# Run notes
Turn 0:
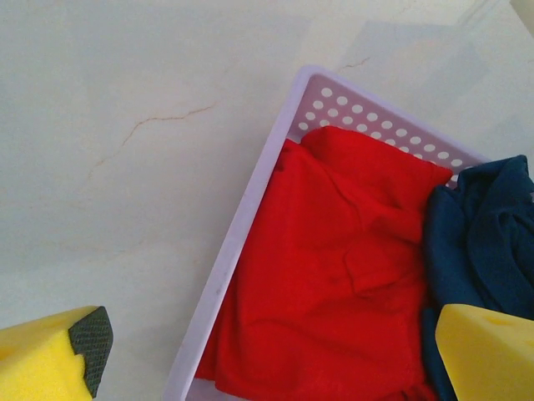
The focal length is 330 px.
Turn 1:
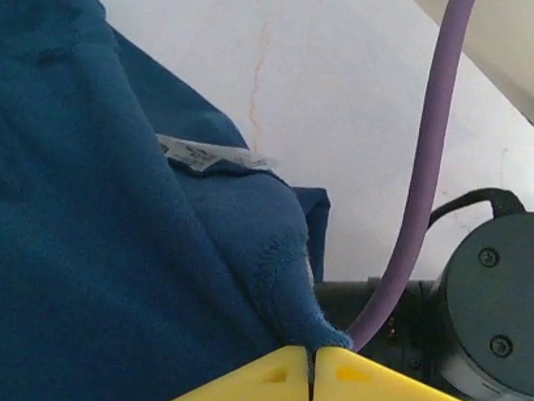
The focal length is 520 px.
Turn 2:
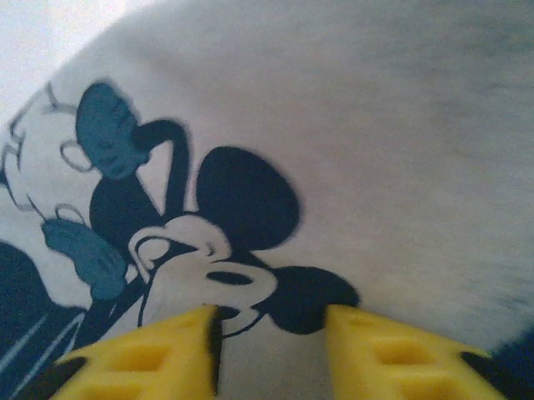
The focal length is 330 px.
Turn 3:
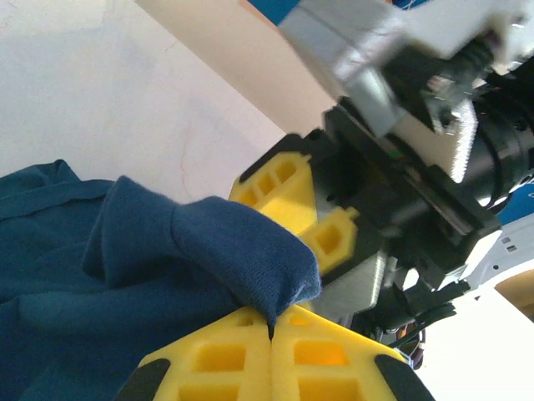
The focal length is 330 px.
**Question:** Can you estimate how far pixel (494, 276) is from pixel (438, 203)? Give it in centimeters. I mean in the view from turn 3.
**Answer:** 32.2 centimeters

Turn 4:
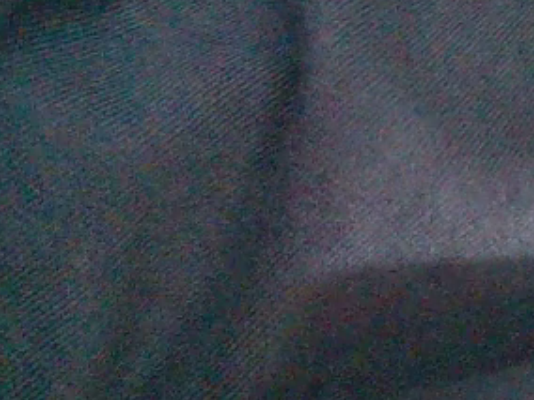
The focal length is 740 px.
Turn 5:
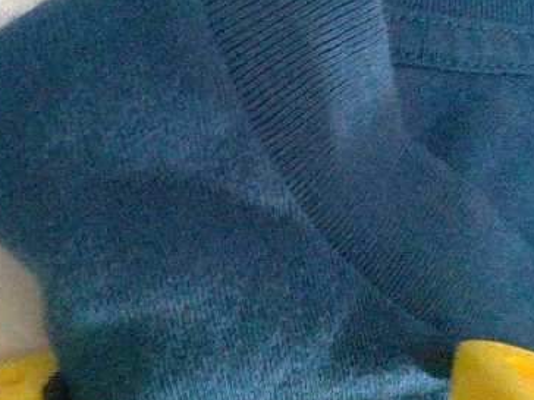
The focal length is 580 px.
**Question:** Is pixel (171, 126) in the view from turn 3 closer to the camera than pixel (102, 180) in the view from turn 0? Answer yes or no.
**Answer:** no

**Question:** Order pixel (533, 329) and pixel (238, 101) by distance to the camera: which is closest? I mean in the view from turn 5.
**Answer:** pixel (238, 101)

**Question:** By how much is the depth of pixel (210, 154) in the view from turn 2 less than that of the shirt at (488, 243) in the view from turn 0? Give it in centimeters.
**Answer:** 16.5 centimeters

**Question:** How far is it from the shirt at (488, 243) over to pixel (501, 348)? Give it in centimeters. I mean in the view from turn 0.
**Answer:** 20.7 centimeters

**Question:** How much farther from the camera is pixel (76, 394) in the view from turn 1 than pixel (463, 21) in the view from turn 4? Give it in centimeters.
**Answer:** 11.8 centimeters

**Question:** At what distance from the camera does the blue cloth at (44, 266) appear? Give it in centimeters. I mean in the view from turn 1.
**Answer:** 23.6 centimeters

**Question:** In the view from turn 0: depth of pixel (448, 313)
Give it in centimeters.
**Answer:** 8.8 centimeters

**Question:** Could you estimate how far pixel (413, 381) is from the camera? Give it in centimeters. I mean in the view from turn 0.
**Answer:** 21.2 centimeters

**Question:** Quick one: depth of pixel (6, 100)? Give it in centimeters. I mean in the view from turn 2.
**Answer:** 21.6 centimeters

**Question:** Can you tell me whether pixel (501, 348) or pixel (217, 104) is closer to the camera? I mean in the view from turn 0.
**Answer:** pixel (501, 348)

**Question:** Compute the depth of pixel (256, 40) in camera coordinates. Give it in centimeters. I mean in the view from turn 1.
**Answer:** 42.5 centimeters

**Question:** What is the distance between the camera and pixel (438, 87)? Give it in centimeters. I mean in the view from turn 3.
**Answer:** 9.4 centimeters

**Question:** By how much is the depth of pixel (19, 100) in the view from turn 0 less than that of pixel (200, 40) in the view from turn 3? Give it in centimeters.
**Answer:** 46.7 centimeters

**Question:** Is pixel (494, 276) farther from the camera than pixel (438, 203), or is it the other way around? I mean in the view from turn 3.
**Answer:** pixel (494, 276)

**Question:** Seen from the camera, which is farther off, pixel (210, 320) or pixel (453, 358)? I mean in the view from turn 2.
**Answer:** pixel (210, 320)

